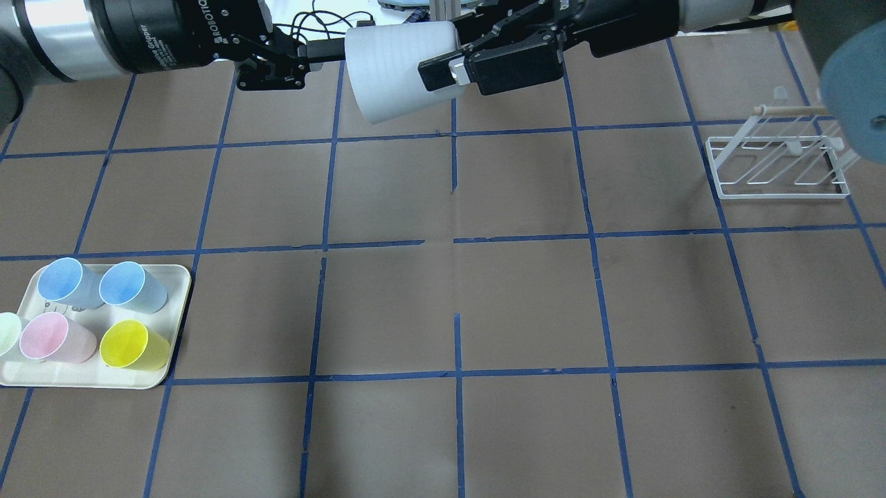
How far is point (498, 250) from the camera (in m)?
0.870
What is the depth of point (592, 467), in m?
0.718
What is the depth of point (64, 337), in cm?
76.9
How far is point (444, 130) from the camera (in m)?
0.988
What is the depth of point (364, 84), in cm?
37.2
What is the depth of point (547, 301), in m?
0.829
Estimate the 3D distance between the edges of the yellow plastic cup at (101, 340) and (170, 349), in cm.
9.8
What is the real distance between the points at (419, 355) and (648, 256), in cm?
43.5
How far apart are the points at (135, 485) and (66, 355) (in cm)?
23.9
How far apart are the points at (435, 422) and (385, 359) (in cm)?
13.0
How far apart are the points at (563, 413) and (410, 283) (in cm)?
32.9
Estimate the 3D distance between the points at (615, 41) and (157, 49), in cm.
33.1
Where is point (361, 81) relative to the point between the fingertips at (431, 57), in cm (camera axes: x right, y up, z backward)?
-5.3, -2.7, 2.1
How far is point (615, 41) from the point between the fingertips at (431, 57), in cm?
14.2
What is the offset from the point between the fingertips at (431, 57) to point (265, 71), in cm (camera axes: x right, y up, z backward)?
-15.0, 0.4, -4.2
